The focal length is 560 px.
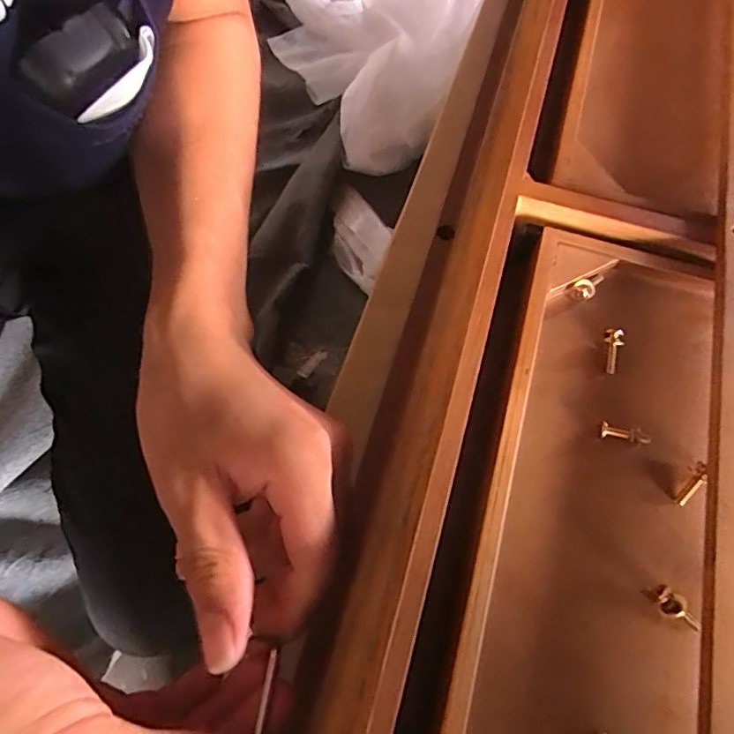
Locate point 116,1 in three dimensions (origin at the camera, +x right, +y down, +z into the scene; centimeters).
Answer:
(-10.3, -15.0, 22.8)

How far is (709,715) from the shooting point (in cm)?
28.2

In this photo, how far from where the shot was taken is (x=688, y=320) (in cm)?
41.8

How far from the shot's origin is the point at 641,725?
0.30 m

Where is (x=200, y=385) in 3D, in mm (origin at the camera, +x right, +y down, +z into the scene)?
(-70, 8, 235)

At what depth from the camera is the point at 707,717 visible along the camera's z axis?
0.28 meters

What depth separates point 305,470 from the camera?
21.5 cm

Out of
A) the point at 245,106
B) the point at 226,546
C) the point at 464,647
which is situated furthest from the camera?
the point at 245,106

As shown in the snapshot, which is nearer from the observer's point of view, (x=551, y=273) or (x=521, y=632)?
(x=521, y=632)

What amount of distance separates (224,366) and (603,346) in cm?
28.0

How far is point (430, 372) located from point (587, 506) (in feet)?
0.62

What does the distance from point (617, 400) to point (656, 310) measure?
92 millimetres

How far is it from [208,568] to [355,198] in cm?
75.8

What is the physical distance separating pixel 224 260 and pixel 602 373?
0.27 metres

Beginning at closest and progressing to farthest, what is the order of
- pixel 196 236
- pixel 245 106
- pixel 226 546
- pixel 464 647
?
pixel 226 546
pixel 196 236
pixel 464 647
pixel 245 106

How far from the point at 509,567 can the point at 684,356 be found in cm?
20.3

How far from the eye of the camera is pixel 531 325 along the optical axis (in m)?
0.39

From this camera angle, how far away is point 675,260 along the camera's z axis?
1.413ft

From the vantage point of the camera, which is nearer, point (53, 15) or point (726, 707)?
point (53, 15)

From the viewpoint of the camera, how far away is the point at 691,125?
502mm

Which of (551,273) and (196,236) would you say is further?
(551,273)

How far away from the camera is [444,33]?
0.88 m

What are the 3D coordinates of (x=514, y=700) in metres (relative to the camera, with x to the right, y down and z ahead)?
(0.083, 0.187, 0.310)
